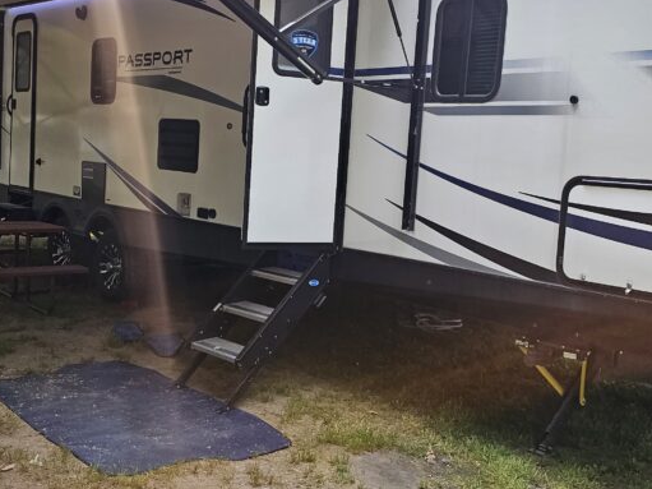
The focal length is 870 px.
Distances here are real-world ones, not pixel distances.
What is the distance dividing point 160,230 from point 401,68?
2.72 metres

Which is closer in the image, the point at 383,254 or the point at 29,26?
the point at 383,254

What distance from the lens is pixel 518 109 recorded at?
13.6 ft

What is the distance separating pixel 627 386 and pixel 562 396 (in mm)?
881

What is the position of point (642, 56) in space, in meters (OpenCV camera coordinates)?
(1.32, -0.79, 3.66)

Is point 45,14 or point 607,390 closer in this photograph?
point 607,390

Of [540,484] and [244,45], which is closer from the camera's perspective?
[540,484]

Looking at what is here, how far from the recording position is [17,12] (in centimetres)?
821

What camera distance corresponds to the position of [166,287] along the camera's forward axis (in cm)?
737

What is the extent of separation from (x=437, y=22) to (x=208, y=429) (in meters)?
2.41

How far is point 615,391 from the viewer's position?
5.27 m

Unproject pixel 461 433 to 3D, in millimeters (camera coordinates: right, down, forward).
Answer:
(699, 978, 4558)

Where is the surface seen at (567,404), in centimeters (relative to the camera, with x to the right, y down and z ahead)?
(116, 77, 425)

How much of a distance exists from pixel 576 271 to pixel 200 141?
124 inches

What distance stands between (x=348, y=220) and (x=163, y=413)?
4.91 ft

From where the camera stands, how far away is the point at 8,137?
8617 millimetres

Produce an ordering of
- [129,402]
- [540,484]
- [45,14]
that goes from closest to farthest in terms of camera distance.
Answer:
[540,484], [129,402], [45,14]

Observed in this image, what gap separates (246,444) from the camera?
4287mm

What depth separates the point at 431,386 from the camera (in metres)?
5.40

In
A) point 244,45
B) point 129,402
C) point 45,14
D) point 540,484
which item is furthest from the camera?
point 45,14

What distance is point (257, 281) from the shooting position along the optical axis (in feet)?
19.7

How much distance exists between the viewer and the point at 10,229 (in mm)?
6995

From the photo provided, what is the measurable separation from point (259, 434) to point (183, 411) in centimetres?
53
